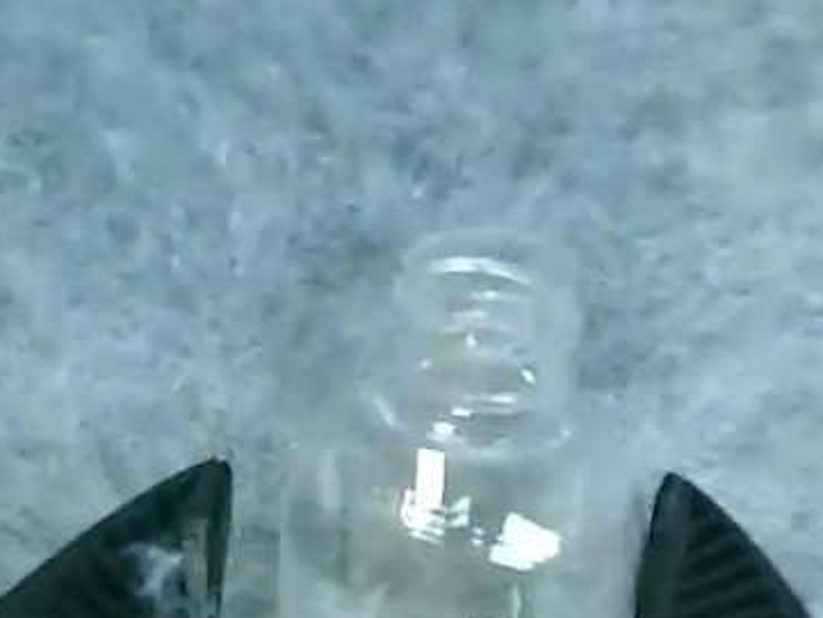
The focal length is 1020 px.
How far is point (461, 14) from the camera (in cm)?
11.3
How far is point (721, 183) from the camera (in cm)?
11.9
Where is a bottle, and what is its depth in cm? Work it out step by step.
Position in the image: (447, 587)
Edges: (281, 539), (605, 542)
Size in the image = √((605 - 281)² + (542 - 539)²) = 324 px
Actual size ≈ 4.5 cm
Depth = focal length × actual size / size in the image = 1020 × 4.5 / 324 = 14.2 cm
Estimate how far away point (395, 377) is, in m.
0.134
